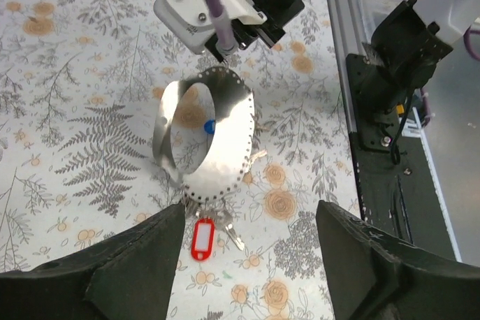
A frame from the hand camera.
How far are the tips of the gripper jaws from the red-tagged key near (202,242)?
Answer:
around 20.2 centimeters
